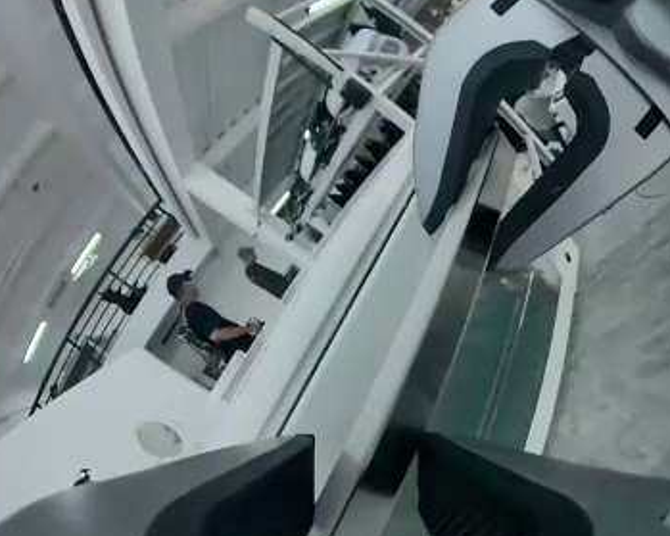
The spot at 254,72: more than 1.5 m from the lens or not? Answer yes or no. Yes
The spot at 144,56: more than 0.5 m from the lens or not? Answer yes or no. Yes
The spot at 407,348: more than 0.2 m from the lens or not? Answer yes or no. No
